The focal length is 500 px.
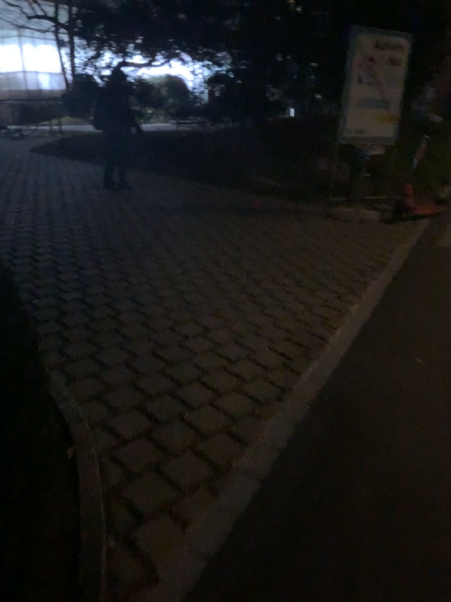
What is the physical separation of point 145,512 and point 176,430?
51 cm

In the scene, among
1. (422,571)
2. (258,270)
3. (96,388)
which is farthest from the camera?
(258,270)

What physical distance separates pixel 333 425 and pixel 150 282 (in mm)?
2161

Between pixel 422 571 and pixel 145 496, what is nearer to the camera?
pixel 422 571

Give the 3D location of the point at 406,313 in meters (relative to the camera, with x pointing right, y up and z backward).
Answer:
(1.35, -0.14, -3.73)

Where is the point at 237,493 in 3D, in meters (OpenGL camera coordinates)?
(0.05, -0.78, -1.96)

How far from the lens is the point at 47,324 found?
10.6 ft

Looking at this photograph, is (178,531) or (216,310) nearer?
(178,531)

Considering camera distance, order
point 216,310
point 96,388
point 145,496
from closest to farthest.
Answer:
point 145,496 < point 96,388 < point 216,310

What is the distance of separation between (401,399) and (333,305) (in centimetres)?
130

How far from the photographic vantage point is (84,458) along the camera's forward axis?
6.51 ft

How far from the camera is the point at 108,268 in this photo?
4.34 m

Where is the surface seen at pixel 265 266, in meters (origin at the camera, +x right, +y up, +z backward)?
(0.38, 0.26, -4.60)

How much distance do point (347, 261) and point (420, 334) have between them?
65.3 inches

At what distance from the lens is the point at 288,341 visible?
10.6 feet

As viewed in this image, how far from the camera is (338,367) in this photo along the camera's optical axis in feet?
9.69

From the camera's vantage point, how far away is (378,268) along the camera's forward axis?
4750 millimetres

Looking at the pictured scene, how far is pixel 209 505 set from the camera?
1.90 m

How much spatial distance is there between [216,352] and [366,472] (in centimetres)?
121

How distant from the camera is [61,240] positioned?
16.3ft

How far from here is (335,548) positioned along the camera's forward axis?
1.72 metres

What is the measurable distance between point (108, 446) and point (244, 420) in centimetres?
65

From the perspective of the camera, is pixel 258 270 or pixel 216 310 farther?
pixel 258 270
